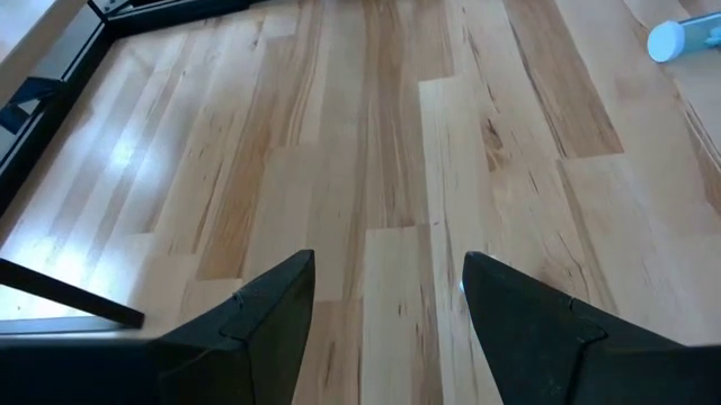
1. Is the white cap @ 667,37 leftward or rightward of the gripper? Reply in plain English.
Looks like right.
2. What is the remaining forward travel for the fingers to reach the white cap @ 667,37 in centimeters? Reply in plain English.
Roughly 19.2 cm ahead of the tips.
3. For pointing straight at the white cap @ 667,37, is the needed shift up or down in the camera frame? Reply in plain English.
Should be up.
